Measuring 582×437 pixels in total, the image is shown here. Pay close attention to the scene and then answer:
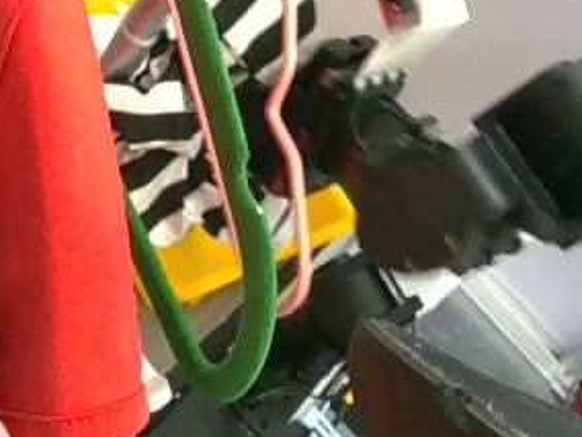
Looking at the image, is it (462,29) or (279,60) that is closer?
(279,60)

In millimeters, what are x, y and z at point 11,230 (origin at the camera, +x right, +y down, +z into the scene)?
(-61, 3, 169)

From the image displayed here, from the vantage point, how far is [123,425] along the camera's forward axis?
7.04 inches

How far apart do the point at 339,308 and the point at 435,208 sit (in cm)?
26.4

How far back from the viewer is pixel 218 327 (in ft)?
2.35

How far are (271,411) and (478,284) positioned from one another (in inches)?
13.98

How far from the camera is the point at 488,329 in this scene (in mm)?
932

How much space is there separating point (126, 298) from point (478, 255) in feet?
0.92

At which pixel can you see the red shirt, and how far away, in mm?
(48,150), 163 mm

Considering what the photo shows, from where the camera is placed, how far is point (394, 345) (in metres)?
0.13

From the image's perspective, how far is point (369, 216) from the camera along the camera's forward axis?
41.8 cm

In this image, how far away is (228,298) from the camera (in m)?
0.74

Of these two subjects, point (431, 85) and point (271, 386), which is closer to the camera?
point (271, 386)

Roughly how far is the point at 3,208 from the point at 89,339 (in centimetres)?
3.5

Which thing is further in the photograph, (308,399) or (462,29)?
(462,29)

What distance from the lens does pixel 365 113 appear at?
0.47 m

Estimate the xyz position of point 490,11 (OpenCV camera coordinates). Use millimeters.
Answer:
(192, -203, 838)

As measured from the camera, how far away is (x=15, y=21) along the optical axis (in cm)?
15.6
